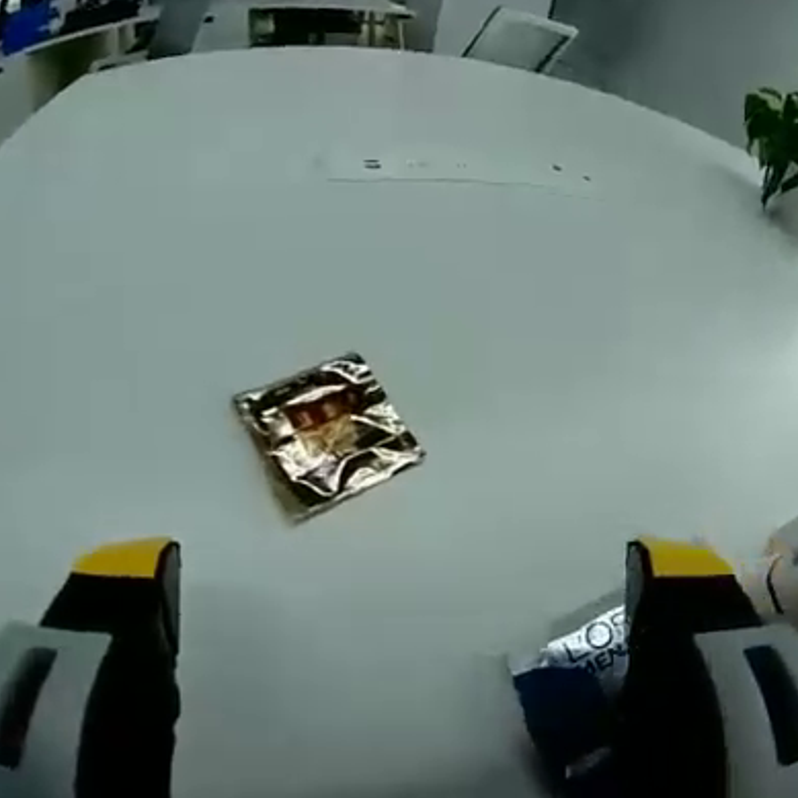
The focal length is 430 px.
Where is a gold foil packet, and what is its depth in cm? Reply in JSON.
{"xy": [327, 425], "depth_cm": 18.0}
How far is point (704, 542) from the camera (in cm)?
15.9
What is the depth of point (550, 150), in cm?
44.6
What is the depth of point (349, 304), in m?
0.231
